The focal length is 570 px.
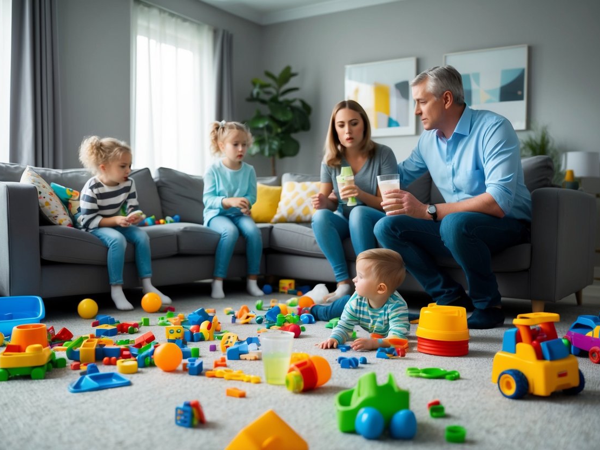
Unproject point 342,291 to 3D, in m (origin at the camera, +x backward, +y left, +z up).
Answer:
(-3.07, -0.23, -0.36)

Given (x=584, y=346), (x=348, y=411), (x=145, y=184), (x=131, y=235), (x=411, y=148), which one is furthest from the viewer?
(x=411, y=148)

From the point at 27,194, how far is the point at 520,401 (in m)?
2.28

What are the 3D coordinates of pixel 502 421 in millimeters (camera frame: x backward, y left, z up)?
(-1353, -481, -466)

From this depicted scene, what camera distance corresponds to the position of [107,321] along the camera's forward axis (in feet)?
8.37

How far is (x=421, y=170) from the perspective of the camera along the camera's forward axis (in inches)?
115

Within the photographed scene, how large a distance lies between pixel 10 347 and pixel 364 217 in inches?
69.4

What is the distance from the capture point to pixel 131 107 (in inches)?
201

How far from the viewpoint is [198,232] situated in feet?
11.2

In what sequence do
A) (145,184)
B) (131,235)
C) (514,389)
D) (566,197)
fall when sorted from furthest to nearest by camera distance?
(145,184) > (131,235) > (566,197) > (514,389)

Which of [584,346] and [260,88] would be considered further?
[260,88]

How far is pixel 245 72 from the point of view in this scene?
6.48 meters

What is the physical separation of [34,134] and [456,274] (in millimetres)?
3149

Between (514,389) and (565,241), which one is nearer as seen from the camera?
(514,389)

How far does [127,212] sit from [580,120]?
12.8 feet

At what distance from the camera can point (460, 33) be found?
546cm

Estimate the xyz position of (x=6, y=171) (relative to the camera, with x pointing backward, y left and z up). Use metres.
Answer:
(-3.17, 1.64, 0.30)

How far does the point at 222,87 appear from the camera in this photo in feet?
19.7

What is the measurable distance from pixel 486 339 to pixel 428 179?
1443 millimetres

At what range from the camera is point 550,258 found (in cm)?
263

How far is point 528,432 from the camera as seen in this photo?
129cm

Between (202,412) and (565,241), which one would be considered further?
(565,241)

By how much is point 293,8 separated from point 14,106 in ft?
11.1
